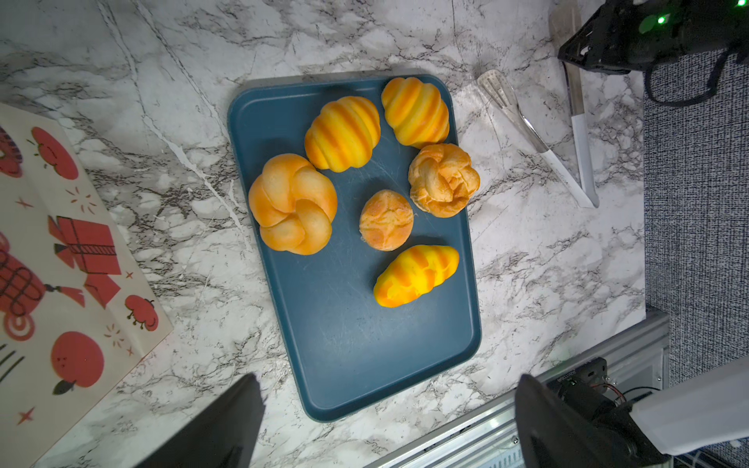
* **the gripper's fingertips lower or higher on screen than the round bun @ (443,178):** lower
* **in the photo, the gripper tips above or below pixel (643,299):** below
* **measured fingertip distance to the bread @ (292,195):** 20.0 centimeters
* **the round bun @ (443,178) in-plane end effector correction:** 7.1 centimeters to the right; 1.0 centimeters up
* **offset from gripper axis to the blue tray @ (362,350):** 2.5 centimeters to the left; 19.1 centimeters down
